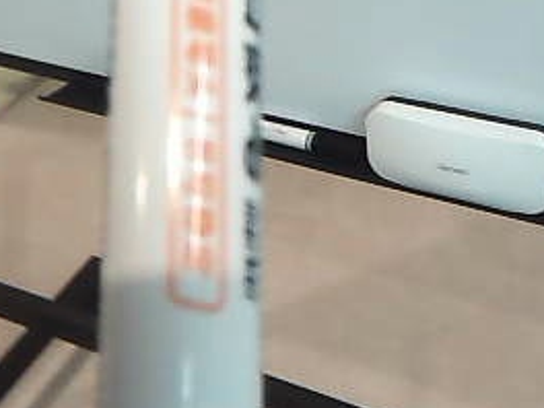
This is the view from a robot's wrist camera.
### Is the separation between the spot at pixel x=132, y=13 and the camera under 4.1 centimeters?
No

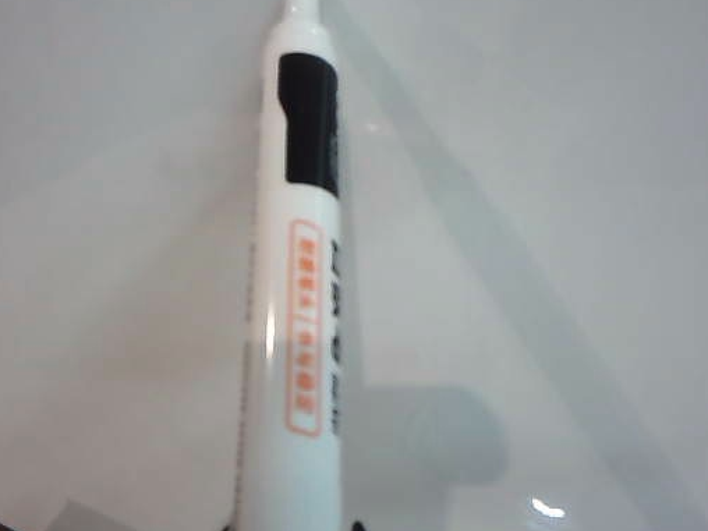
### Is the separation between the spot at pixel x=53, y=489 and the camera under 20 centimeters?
No

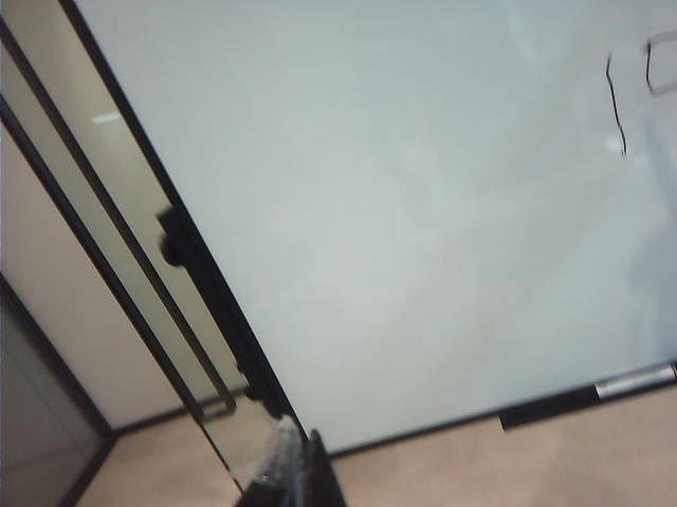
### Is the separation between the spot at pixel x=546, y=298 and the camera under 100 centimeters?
Yes

